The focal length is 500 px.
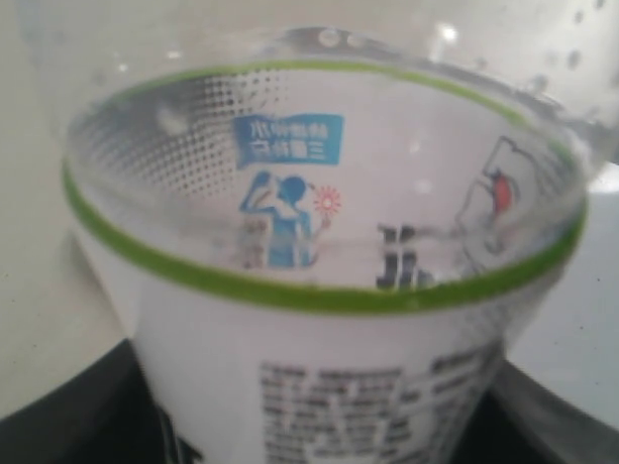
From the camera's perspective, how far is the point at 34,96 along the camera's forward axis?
0.32 metres

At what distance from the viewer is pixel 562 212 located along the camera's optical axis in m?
0.23

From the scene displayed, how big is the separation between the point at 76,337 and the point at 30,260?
5.3 cm

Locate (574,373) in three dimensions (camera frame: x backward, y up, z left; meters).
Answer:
(-0.197, -0.055, -0.102)

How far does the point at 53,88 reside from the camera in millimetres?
311

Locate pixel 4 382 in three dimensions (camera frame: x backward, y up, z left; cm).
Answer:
(-21.4, -6.4, 12.9)

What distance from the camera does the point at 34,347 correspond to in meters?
0.22

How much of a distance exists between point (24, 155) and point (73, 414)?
0.27 m

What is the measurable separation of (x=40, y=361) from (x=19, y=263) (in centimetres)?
5.7

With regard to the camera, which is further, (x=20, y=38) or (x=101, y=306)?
(x=20, y=38)

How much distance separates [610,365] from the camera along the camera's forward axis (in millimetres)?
198

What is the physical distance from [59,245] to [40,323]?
0.137 feet

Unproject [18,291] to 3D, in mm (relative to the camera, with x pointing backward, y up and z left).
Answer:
(-238, -28, 138)

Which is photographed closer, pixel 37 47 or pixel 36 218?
pixel 36 218

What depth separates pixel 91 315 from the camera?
0.751 ft

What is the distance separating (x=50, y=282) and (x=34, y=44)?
195 mm

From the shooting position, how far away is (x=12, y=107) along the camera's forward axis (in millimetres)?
314

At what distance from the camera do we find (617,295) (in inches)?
8.41

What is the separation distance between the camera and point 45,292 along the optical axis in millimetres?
237

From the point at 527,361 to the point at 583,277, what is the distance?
0.160ft

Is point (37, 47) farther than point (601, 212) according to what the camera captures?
Yes
